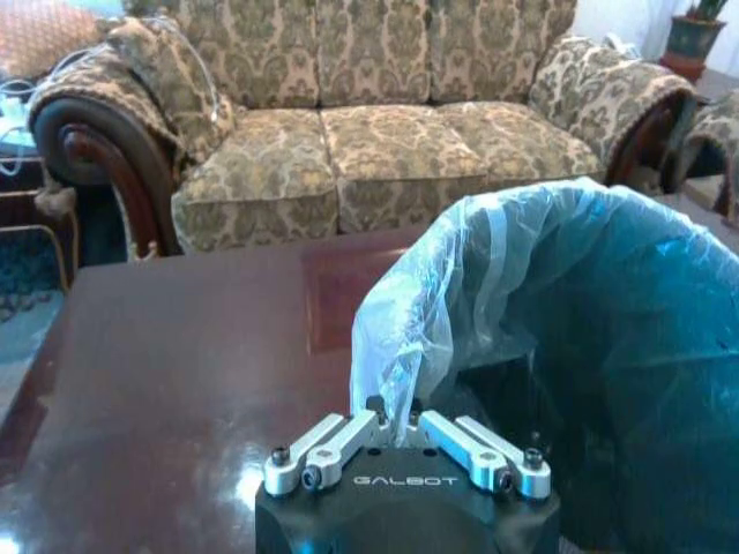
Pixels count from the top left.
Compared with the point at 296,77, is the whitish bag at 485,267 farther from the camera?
no

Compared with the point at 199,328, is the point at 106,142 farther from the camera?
yes

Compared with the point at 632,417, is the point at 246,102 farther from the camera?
yes

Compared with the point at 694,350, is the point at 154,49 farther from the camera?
yes

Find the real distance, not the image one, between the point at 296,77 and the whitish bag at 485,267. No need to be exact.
156 cm

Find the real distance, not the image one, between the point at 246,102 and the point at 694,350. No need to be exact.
163 cm

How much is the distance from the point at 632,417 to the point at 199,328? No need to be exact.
66 cm

